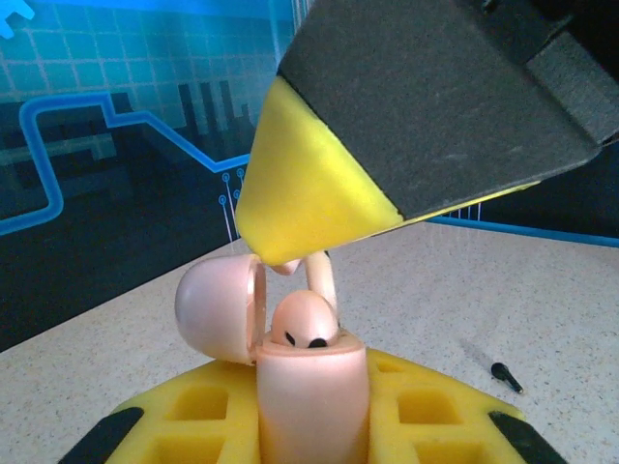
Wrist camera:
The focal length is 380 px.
- Guess how far the pink charging case at (311, 382) is from the lens. [inches]
- roughly 2.2 inches
- How far is point (207, 49) from me, looking through this camera in inches?
- roughly 25.6 inches
- Is the gap between the camera and point (299, 299) smaller than 1 inch? Reply YES or NO.
- NO
